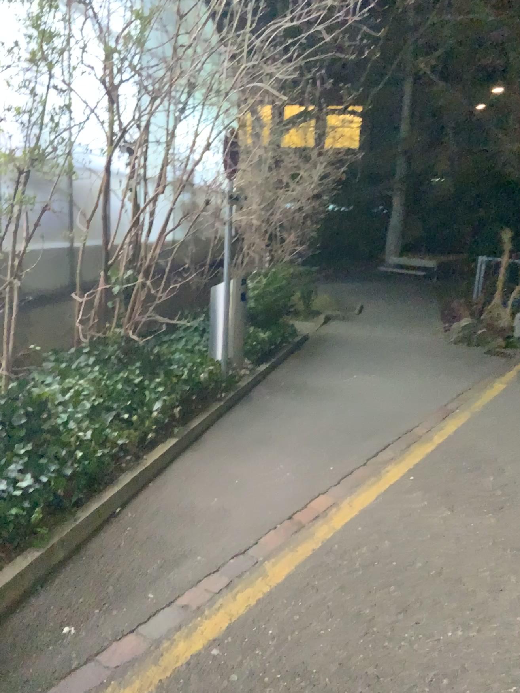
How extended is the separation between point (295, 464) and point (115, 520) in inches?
54.4

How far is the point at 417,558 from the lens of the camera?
3132 millimetres

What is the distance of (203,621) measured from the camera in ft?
8.43

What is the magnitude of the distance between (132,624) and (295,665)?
2.18ft

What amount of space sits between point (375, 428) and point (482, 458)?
842 millimetres

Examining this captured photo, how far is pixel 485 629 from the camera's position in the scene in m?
2.59

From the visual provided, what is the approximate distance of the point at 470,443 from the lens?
480 cm

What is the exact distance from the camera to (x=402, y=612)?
2.69 m

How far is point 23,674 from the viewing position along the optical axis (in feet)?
7.33

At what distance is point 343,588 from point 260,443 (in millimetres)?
1839

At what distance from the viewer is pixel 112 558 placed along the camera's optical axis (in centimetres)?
298

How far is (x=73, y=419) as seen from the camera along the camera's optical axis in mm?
3655

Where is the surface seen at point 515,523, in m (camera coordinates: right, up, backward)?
(1.43, -0.99, -3.56)

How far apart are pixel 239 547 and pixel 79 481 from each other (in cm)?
91

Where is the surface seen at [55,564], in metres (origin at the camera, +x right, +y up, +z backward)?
(-0.92, -0.98, -2.87)

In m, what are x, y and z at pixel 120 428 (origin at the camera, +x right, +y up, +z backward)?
(-0.87, -0.52, -3.99)

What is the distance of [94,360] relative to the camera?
182 inches

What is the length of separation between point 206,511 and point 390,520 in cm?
102
